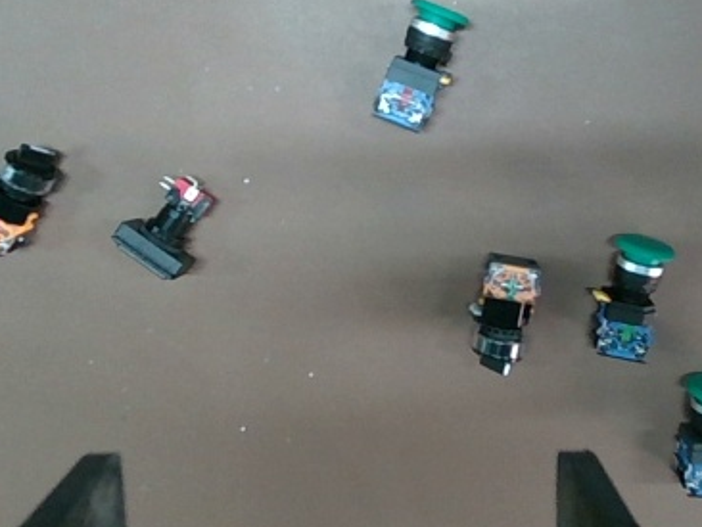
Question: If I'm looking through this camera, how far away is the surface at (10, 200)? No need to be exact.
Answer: roughly 505 millimeters

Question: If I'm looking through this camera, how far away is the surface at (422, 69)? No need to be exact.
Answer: roughly 448 millimeters

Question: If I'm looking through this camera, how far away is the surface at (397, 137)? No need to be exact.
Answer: roughly 488 millimeters

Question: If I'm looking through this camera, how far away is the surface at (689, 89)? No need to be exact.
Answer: roughly 456 millimeters

